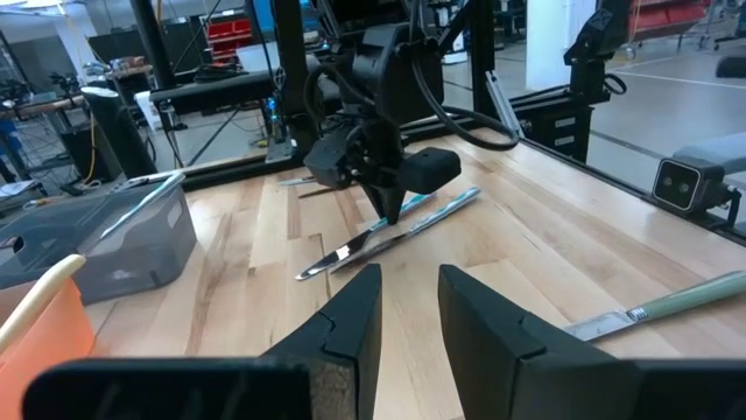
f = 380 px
**To centre the knife located at column 724, row 286, which direction would be counterproductive to pan, right or left?**
Left.

**Turned upside down by a half turn, would the image show the orange bin located at column 48, row 337 in its left half?**
No.

**If this photo were flipped top-to-bottom, on which side of centre would the grey bin located at column 138, row 258 be: right or left?**
Left.

